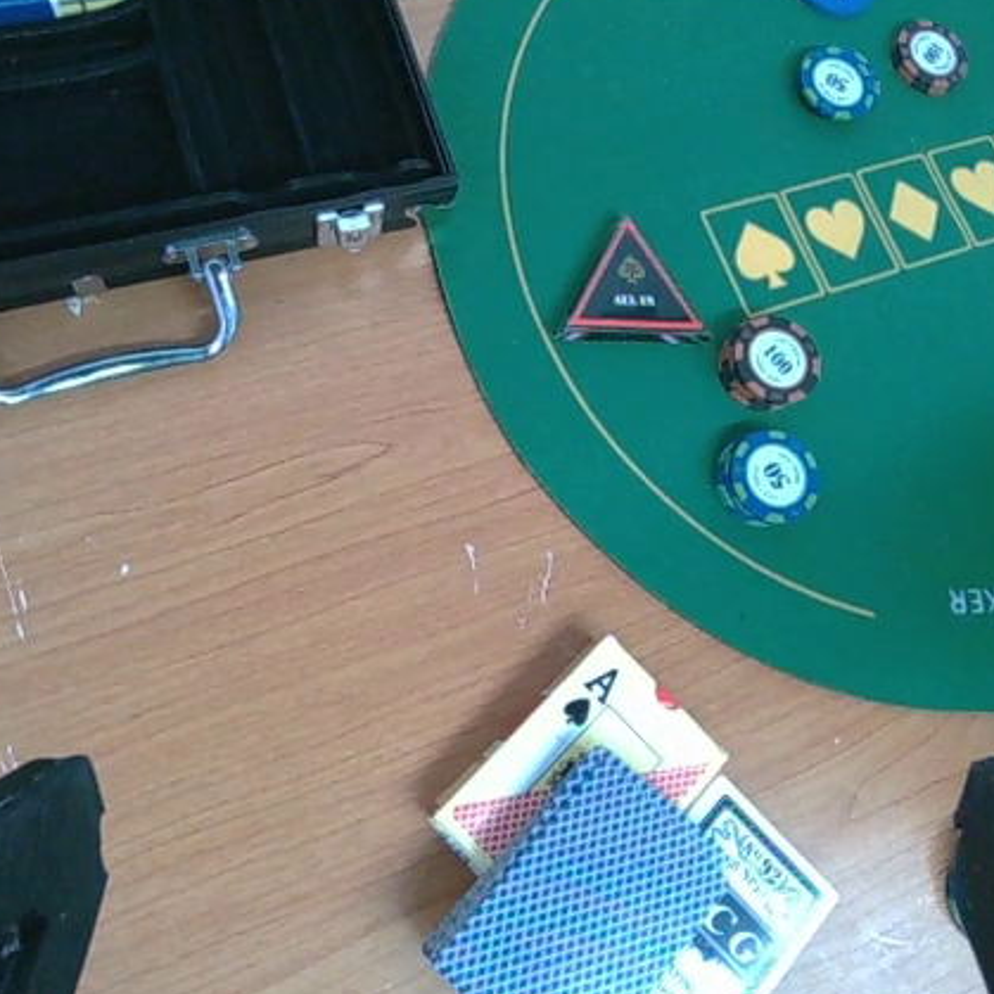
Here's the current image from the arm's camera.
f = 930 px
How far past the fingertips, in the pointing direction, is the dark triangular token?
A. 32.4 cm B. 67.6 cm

A

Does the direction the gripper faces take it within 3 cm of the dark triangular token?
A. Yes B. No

B

